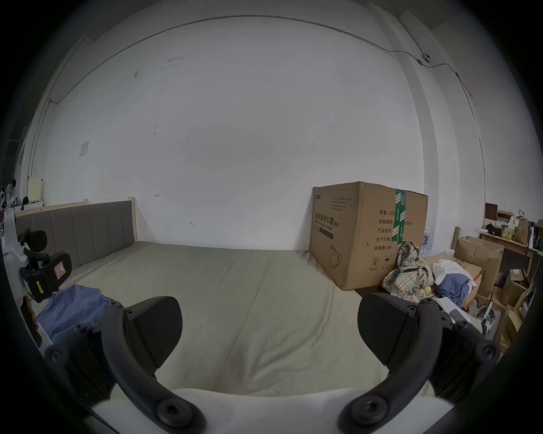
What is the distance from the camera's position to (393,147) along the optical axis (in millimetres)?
1156

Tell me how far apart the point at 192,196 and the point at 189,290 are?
0.771 m

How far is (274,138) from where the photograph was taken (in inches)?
43.71

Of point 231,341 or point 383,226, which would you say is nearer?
point 231,341

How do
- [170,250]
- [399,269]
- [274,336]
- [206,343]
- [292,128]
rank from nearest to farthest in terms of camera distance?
[206,343], [274,336], [399,269], [170,250], [292,128]

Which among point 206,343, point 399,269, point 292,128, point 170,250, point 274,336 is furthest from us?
point 292,128

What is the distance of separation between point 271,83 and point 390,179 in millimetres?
1356

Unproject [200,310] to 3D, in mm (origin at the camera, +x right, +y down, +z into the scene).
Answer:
(-253, 331, 478)

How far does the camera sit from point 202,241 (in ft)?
3.884

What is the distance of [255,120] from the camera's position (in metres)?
1.081

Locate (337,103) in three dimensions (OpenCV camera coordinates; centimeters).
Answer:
(56.4, -98.2, 108.5)

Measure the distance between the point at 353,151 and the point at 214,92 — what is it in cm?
126.2

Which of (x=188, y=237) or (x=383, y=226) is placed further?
(x=188, y=237)

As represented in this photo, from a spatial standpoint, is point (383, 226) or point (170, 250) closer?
point (383, 226)

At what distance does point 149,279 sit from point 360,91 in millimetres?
2128

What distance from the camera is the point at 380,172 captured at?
3.895 feet

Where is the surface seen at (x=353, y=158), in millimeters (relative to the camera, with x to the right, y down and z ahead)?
(673, -490, 1160)

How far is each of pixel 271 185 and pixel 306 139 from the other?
0.460 m

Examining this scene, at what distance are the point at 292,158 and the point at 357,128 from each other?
2.209ft

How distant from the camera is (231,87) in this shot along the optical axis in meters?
1.022

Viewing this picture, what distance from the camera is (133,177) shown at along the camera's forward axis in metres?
1.060

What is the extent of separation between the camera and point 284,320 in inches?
18.54

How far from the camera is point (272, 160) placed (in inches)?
44.63
